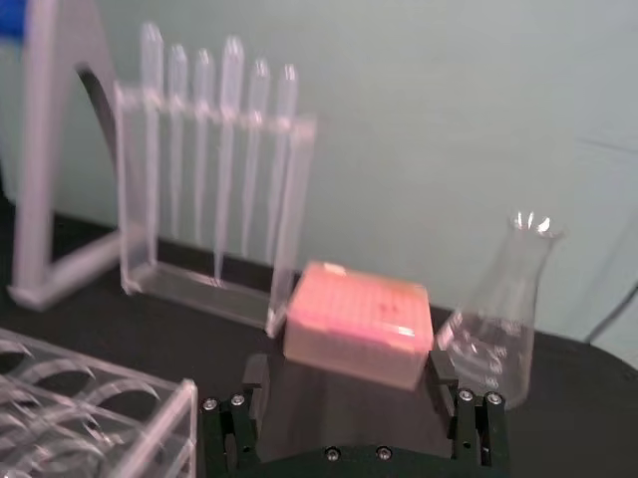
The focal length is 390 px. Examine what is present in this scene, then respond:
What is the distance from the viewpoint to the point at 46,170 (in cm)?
31.6

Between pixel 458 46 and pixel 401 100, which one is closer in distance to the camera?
pixel 458 46

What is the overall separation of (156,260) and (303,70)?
418mm

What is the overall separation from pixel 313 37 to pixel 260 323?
1.613ft

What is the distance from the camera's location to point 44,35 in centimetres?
29.3

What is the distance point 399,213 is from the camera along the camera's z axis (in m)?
0.713

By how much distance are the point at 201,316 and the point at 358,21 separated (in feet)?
1.660

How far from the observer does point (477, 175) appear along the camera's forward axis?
653mm

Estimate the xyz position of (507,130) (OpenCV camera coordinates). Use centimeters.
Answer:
(29.9, -17.2, 61.5)

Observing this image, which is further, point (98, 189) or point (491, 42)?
point (98, 189)

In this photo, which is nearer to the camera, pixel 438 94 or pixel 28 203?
pixel 28 203

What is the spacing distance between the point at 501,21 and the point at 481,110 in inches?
4.84

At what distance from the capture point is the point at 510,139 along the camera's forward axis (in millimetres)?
619

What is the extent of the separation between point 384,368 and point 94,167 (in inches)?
30.36

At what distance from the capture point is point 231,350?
349 millimetres

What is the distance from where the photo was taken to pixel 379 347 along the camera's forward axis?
327 millimetres

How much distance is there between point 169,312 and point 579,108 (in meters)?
0.630

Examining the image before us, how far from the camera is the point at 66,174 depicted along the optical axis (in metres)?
0.845

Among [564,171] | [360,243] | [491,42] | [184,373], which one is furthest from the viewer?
[360,243]

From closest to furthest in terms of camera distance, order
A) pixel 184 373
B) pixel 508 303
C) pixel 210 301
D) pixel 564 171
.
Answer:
pixel 508 303 → pixel 184 373 → pixel 210 301 → pixel 564 171

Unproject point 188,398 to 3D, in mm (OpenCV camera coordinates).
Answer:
(-65, 79, 195)

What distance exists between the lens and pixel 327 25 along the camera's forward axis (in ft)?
2.064

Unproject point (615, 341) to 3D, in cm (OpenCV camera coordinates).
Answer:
(55.5, 19.0, 72.6)
